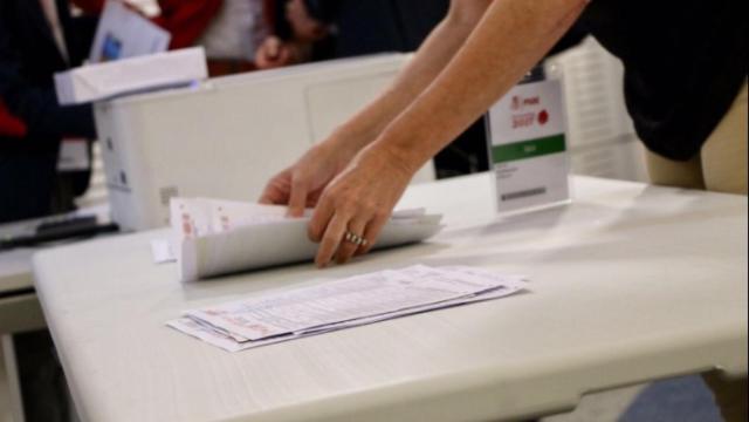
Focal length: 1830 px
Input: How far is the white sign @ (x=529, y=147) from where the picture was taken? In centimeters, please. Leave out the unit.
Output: 176.8
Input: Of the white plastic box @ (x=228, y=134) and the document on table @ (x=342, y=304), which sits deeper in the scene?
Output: white plastic box
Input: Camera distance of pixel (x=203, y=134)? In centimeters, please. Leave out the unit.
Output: 225.8
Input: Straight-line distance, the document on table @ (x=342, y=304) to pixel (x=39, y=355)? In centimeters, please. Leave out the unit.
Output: 97.2
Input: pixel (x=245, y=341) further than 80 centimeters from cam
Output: Yep
